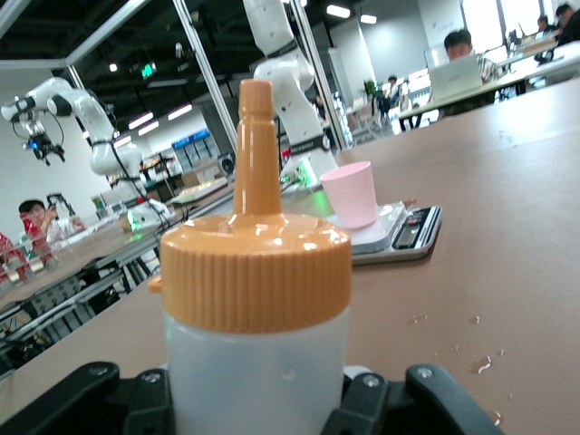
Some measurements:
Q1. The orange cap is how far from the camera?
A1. Approx. 2.8 inches

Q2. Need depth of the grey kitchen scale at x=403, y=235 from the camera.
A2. Approx. 18.7 inches

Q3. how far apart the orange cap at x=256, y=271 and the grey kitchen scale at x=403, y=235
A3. Approx. 17.1 inches

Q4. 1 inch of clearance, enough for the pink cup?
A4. Nope

